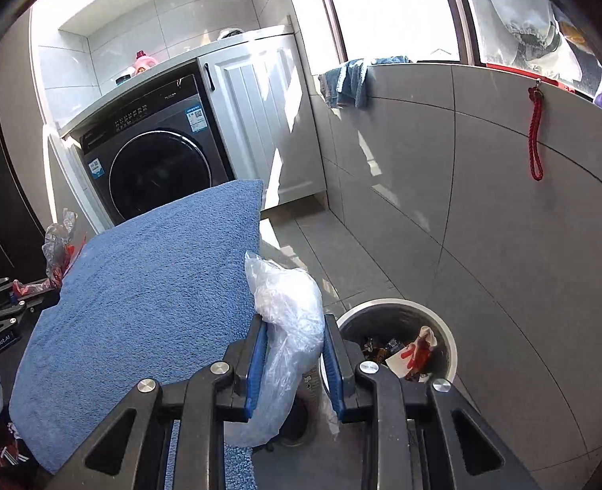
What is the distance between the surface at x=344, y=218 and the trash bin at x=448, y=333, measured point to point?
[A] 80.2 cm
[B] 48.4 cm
[A] 80.2 cm
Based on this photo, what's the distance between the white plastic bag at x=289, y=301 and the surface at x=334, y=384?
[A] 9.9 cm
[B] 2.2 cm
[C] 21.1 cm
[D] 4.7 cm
[D] 4.7 cm
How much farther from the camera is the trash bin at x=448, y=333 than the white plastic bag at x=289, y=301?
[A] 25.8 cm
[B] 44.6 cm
[A] 25.8 cm
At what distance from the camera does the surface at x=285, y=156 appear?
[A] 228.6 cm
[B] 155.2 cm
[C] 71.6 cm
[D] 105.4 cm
[D] 105.4 cm
